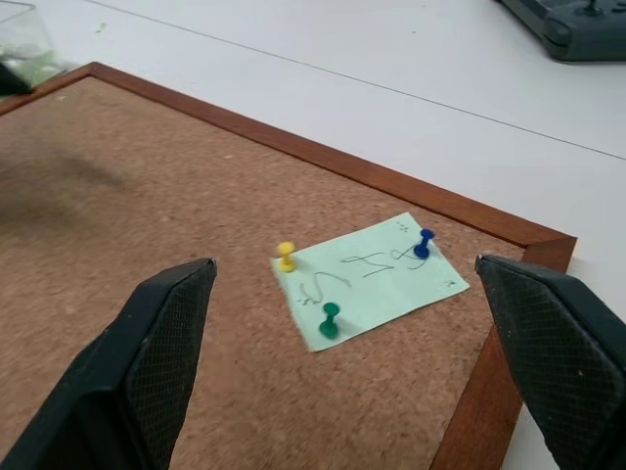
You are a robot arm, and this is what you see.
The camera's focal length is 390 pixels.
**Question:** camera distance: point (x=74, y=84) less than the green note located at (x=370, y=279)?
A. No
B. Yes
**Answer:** A

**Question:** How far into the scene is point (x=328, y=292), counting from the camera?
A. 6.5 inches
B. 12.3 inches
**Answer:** A

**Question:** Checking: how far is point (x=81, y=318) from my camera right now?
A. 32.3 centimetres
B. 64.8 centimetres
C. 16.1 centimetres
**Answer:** C

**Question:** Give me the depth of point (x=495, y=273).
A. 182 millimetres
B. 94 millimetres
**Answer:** B

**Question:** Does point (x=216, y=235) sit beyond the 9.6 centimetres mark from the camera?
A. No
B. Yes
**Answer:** B

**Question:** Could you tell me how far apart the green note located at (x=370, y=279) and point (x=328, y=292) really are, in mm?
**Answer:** 19 millimetres

